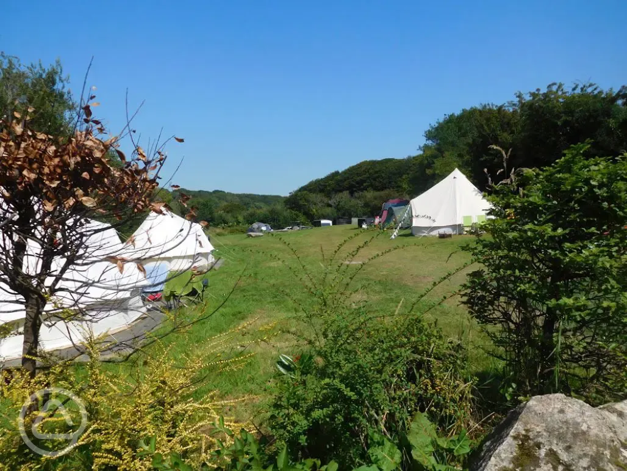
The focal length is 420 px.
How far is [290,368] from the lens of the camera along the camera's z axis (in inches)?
142

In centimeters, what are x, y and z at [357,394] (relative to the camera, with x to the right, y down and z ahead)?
(26, 95, 249)

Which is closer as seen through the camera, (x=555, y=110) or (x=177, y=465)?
(x=177, y=465)

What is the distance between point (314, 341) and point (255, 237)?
30.5 m

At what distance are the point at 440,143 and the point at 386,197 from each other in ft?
54.2

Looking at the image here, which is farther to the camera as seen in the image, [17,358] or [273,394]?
[17,358]

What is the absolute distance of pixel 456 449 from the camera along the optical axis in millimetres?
2398

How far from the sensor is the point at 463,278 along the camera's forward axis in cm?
966

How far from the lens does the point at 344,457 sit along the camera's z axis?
2.52 metres

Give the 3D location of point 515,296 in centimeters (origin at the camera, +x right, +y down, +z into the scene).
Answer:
(159, 48, 330)

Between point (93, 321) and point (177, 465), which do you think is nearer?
point (177, 465)

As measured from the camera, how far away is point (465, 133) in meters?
48.7

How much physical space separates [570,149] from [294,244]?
2264 centimetres

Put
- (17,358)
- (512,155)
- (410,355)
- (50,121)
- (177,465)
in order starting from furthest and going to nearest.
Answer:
(512,155) > (17,358) > (410,355) > (50,121) > (177,465)

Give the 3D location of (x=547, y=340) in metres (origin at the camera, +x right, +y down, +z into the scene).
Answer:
(1.73, 0.78, 3.09)

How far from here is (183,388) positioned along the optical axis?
288cm

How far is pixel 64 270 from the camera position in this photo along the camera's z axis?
2.50 metres

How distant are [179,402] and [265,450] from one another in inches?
26.7

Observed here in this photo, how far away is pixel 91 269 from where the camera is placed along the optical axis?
7891 millimetres

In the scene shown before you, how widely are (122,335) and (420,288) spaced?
21.2 feet

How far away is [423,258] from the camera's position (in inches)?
601

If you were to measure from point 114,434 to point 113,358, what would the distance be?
3.53ft

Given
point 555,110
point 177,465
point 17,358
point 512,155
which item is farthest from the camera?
point 512,155
